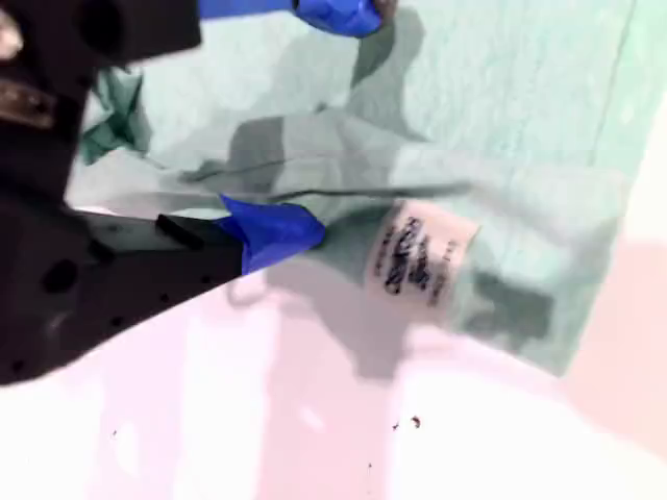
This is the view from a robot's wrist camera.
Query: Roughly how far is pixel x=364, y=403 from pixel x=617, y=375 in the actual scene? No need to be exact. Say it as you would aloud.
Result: Sixty-seven millimetres.
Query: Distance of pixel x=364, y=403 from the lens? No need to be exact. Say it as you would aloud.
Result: One hundred twenty-seven millimetres.
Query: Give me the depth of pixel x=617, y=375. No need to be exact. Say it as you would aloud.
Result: Eighty-four millimetres.
